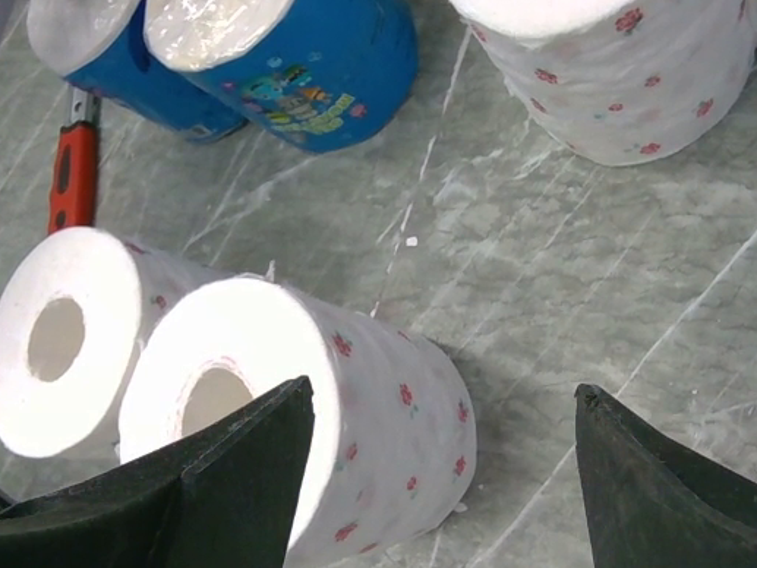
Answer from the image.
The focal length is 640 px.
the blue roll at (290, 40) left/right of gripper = Left.
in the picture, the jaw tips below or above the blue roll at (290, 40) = Below.
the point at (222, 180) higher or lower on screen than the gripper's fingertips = Higher.
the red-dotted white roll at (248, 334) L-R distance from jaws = Left by 7.5 cm.
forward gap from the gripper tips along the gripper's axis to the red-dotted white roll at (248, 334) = 6.5 cm.
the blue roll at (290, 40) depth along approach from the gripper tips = 20.7 cm.
